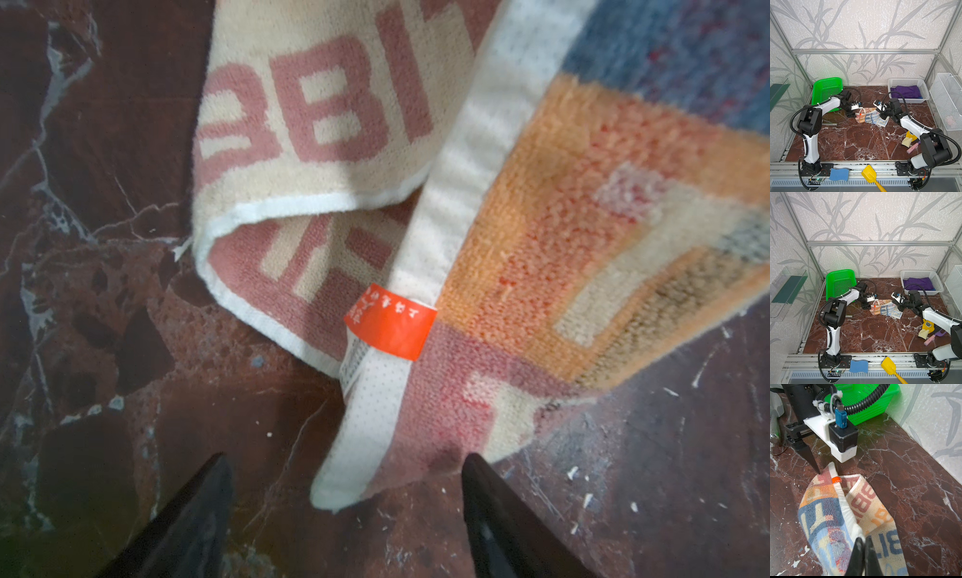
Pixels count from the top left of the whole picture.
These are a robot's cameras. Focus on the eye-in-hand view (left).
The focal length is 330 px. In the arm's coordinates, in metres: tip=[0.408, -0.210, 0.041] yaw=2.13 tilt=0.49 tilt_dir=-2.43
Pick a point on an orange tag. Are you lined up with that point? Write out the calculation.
Orange tag: at (392, 320)
Spot straight below the gripper: (346, 469)
Offset right in the image ≈ 0.013 m
Offset up in the image ≈ 0.043 m
Image right, in the arm's axes = (cos(yaw), sin(yaw)) = (cos(2.13), sin(2.13)) = (-0.531, 0.848)
Image up, in the arm's axes = (-sin(yaw), cos(yaw)) = (-0.848, -0.531)
Move = offset right × image right + offset up × image up = 0.013 × (-0.531, 0.848) + 0.043 × (-0.848, -0.531) = (-0.043, -0.012) m
Goal = tip + move = (0.408, -0.210) + (-0.043, -0.012) = (0.365, -0.222) m
Distance to move = √((-0.043)² + (-0.012)²) = 0.045 m
Lined up (within 0.02 m)? 0.045 ≥ 0.02, so no
